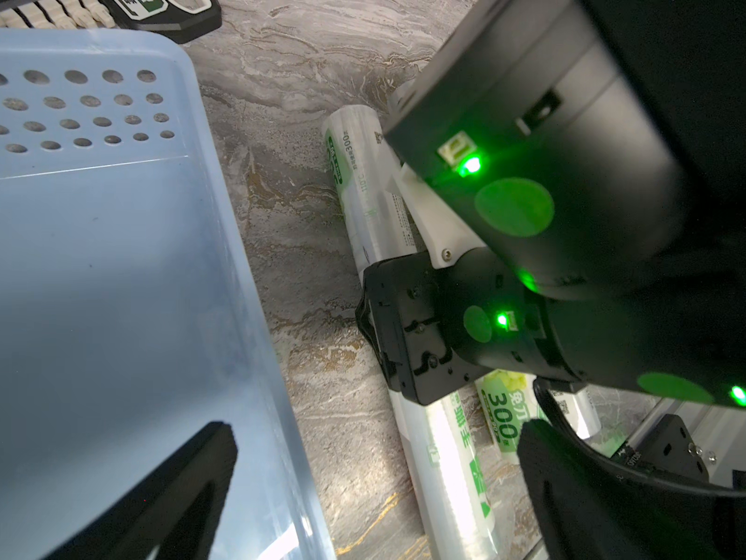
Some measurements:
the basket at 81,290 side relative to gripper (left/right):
left
